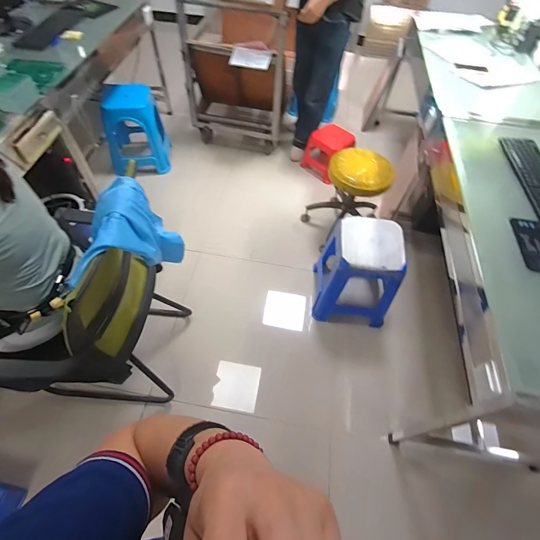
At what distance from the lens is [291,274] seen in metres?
1.737

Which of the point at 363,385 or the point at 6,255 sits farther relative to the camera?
the point at 363,385

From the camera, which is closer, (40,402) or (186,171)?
(40,402)

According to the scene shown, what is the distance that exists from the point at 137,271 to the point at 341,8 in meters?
1.695

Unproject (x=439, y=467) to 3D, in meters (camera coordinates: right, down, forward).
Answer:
(0.675, 0.788, 1.258)

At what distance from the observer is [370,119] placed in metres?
2.475

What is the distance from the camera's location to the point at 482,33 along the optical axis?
1.859 meters

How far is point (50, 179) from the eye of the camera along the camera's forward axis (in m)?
1.410

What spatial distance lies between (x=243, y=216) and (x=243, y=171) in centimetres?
36.5

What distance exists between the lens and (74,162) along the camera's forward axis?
1502mm

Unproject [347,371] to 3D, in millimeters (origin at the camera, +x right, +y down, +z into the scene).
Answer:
(361, 472, 1467)

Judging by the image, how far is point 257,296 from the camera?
1.773 m

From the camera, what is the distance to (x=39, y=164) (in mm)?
1319

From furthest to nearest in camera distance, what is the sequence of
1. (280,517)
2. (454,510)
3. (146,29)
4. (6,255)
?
1. (146,29)
2. (454,510)
3. (6,255)
4. (280,517)

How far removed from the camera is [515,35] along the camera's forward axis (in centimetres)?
175.0

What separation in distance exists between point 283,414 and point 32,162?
1.546 meters

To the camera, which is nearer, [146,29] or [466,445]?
[466,445]

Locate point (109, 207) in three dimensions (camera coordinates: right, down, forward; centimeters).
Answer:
(-38.0, -14.9, 74.2)

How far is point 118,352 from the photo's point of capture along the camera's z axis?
0.991 m

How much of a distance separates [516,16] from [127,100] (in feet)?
7.340

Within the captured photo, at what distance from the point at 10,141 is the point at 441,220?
1.638m

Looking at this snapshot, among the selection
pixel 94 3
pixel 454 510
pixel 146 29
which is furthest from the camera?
pixel 146 29

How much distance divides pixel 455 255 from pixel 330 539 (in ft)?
3.629
